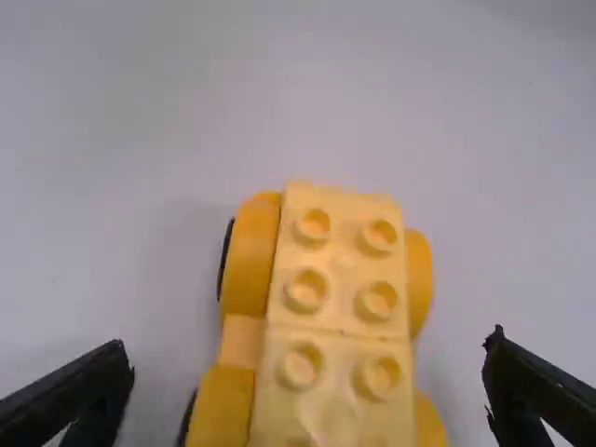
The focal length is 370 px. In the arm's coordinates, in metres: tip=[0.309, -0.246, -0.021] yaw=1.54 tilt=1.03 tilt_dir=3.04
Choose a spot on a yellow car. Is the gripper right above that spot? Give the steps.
Yellow car: pixel (340, 317)
Spot straight below the gripper: (307, 358)
Gap right in the image ≈ 0.005 m
Gap up in the image ≈ 0.004 m
Image right, in the arm's axes = (cos(yaw), sin(yaw)) = (cos(1.54), sin(1.54)) = (0.031, 1.000)
Image up, in the arm's axes = (-sin(yaw), cos(yaw)) = (-1.000, 0.031)
Move = gap right · image right + gap up · image up = 0.005 · (0.031, 1.000) + 0.004 · (-1.000, 0.031) = (-0.004, 0.005) m
Target = tip + move = (0.309, -0.246) + (-0.004, 0.005) = (0.305, -0.241) m
Distance to move = √((-0.004)² + 0.005²) = 0.006 m
Lined up (within 0.02 m)? 0.006 < 0.02, so yes
